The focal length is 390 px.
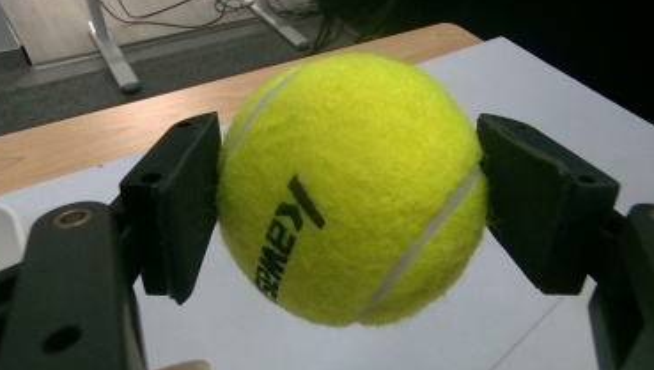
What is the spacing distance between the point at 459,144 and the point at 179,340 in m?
0.232

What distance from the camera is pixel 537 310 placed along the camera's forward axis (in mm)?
294

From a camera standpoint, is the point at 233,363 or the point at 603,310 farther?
the point at 233,363

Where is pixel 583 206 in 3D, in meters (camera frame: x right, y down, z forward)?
(0.047, 0.004, 0.071)

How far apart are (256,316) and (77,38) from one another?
1.906 meters

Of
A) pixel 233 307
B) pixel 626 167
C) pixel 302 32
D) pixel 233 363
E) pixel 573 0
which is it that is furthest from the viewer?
pixel 302 32

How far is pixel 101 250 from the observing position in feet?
0.199

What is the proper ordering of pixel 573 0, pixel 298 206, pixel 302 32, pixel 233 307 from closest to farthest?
pixel 298 206
pixel 233 307
pixel 573 0
pixel 302 32

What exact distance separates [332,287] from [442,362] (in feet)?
0.741

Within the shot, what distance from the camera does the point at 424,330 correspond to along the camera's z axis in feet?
0.884

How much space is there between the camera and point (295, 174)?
63 mm

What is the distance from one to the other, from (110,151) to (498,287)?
367 millimetres

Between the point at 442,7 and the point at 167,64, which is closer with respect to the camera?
the point at 442,7

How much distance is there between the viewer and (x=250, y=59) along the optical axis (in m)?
1.752

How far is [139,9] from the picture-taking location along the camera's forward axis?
1.919 m

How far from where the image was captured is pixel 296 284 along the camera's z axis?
0.228 ft

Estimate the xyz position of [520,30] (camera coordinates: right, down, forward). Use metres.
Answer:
(0.617, -0.492, 1.214)

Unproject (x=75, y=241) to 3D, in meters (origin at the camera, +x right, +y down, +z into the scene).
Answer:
(-0.041, 0.009, 0.062)

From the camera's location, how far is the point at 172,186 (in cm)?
6.9

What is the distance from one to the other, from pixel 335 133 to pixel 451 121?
23 millimetres

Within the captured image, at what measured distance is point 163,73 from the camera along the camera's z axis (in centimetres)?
157.5

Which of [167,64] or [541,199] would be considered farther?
[167,64]

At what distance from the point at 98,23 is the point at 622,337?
1.924m
